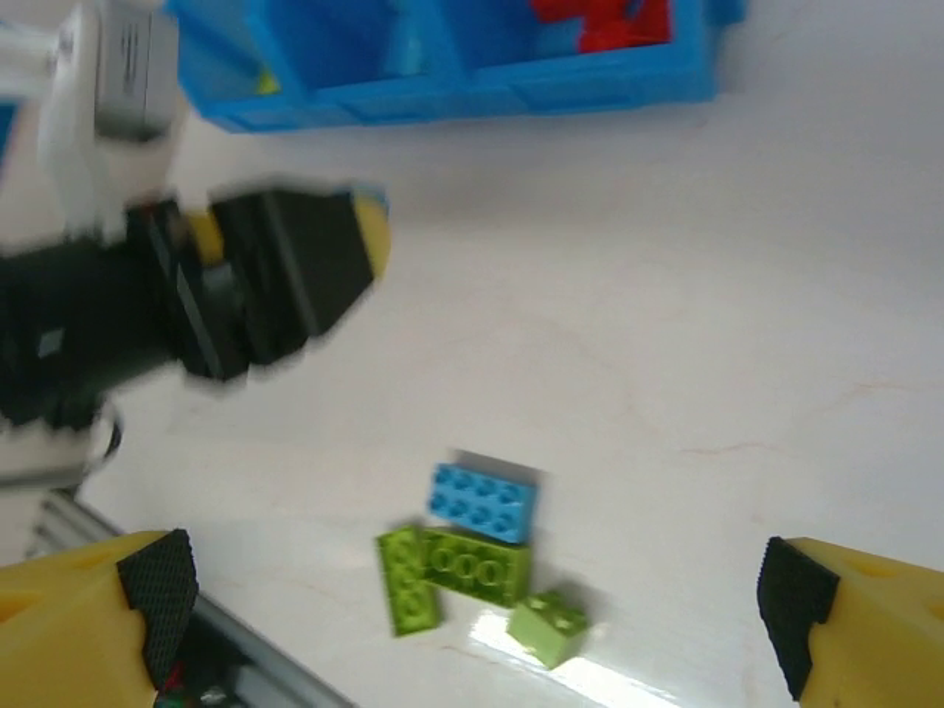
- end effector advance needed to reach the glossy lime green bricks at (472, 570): 17 cm
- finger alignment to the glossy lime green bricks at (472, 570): 0 cm left / 19 cm down
